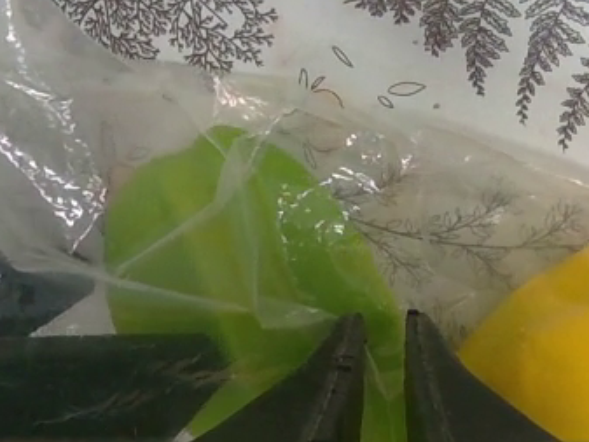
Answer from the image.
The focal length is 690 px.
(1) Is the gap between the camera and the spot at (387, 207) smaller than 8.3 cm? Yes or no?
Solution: No.
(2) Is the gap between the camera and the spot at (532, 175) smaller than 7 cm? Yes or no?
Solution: No.
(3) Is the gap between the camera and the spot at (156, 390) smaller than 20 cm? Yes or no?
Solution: Yes.
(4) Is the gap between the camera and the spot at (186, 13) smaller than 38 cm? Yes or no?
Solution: Yes.
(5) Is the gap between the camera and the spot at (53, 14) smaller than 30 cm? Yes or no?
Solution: Yes.
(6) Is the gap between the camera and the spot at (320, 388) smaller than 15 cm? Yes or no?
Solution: Yes.
